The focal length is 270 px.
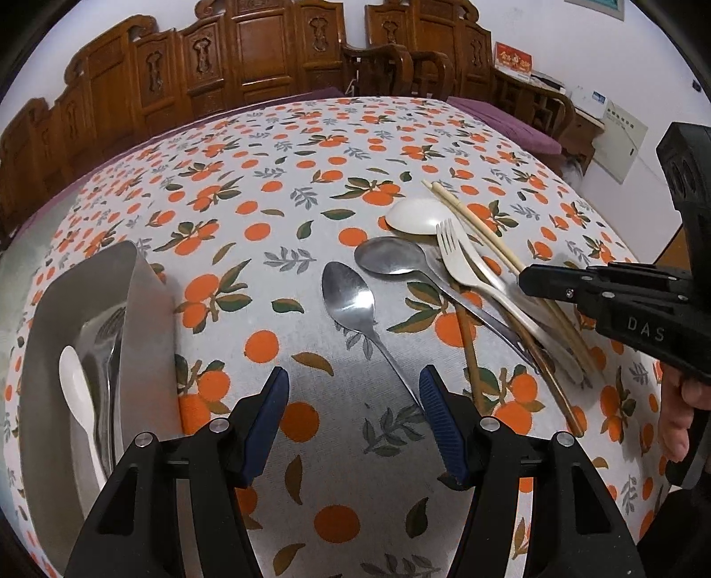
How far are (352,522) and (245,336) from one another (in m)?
0.120

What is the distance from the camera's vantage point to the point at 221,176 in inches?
10.39

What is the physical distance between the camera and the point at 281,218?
8.52 inches

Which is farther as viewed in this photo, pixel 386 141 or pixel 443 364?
pixel 386 141

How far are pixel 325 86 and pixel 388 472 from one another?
4.119ft

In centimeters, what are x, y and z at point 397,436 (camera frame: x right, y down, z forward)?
(2.2, 6.8, 12.5)

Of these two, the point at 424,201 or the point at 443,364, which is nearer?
the point at 443,364

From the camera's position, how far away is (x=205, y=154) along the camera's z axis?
30.7 centimetres

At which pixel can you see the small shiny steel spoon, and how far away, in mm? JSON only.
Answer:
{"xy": [351, 296], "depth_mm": 160}

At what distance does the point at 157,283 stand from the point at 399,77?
2.333ft

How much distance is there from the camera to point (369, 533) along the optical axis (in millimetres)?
96

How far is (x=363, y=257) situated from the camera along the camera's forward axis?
0.191m

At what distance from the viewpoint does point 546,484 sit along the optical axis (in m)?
0.051

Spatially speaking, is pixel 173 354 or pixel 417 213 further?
pixel 417 213

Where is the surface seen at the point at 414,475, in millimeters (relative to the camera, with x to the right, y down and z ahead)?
(29, 85, 113)

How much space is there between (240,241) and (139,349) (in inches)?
4.81

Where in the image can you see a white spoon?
[76, 387]

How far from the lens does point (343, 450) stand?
121 millimetres

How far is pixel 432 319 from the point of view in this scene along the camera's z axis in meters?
0.165
